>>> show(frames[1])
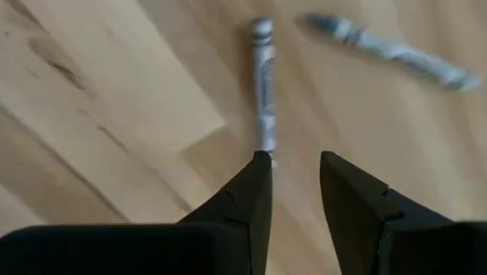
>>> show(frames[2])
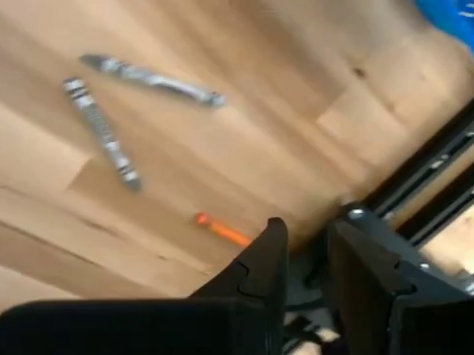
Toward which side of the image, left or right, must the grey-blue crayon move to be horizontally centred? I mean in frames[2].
Right.
